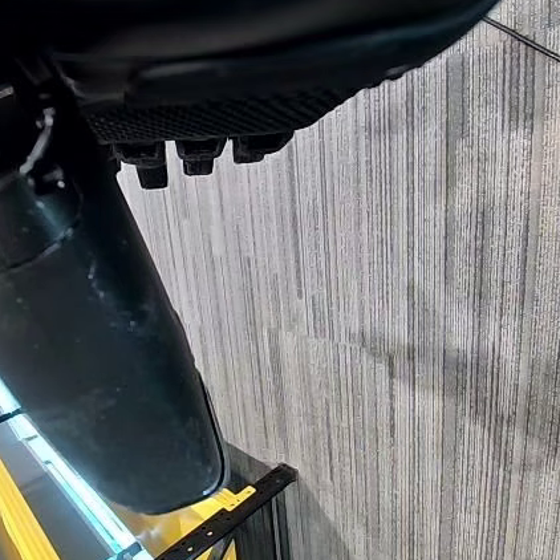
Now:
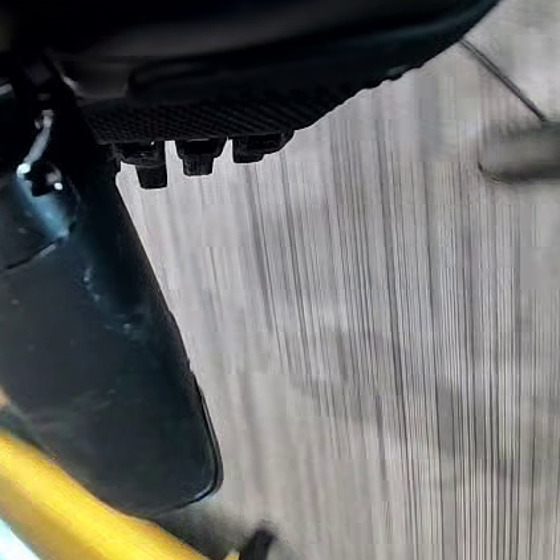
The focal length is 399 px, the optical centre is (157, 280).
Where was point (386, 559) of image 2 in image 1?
[390, 504]
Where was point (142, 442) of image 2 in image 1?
on the gripper
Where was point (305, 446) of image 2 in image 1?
[326, 400]
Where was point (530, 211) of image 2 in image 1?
[539, 194]
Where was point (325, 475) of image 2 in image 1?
[341, 427]
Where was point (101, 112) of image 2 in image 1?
on the gripper
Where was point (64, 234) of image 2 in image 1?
on the gripper
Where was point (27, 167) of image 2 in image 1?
on the gripper
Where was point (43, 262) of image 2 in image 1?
on the gripper
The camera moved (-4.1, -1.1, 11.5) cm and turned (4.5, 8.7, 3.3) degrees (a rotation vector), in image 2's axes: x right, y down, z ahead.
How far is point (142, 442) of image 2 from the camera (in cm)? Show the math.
In image 1: it moves with the camera, so can't triangulate
Depth ≈ 8.4 cm
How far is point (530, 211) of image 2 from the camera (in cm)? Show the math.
In image 1: (539, 194)
Lens distortion: small
With the camera's turn undone = (539, 194) rotated by (-4.5, -8.7, -3.3) degrees = (429, 217)
Disparity in x = 429 − 530 = -101 px
Pixels from centre = 429 − 157 = 272 px
Depth = (focal length × move right − pixels from centre × move ahead) ÷ disparity = (399 × (-4.1) − 272 × 11.5) ÷ (-101) = (-1635.9 − 3128) ÷ (-101) = -4763.9 ÷ (-101) = 47.2 cm
